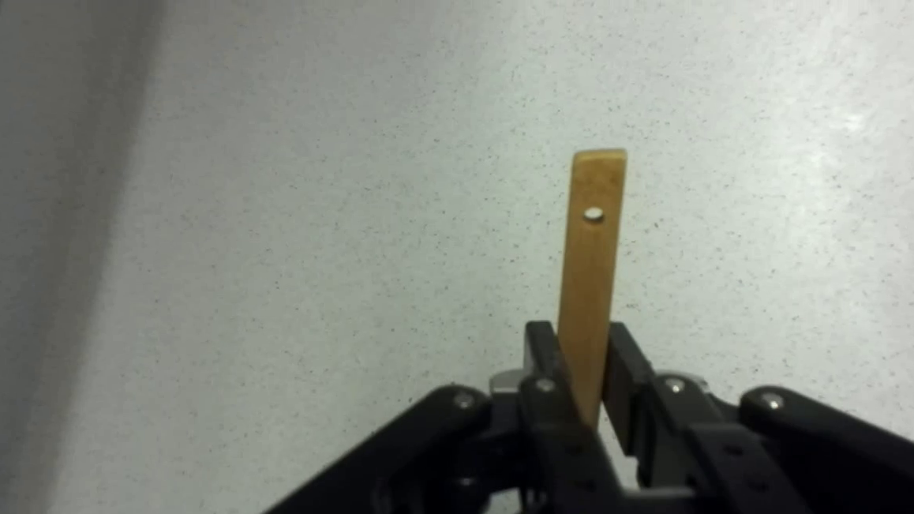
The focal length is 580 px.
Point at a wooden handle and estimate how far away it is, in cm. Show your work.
Pixel: (595, 184)
Opposite edges: (562, 284), (612, 289)
Apparent size = √((612 - 562)² + (289 - 284)²) = 50 px
Physical size ≈ 1.2 cm
Distance from the camera = focal length × physical size / apparent size = 580 × 1.2 / 50 = 13.9 cm
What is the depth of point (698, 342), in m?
0.312
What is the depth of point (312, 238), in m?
0.413
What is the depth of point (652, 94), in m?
0.361
